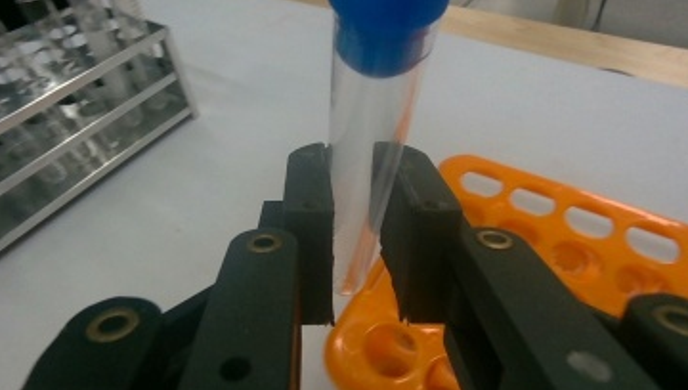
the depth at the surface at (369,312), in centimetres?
15.2 centimetres
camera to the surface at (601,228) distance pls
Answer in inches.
7.9 inches
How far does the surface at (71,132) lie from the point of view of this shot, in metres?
0.241 metres
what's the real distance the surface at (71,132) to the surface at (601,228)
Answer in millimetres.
293 millimetres
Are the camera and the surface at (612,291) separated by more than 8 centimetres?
yep
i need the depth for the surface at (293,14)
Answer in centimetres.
42.4 centimetres
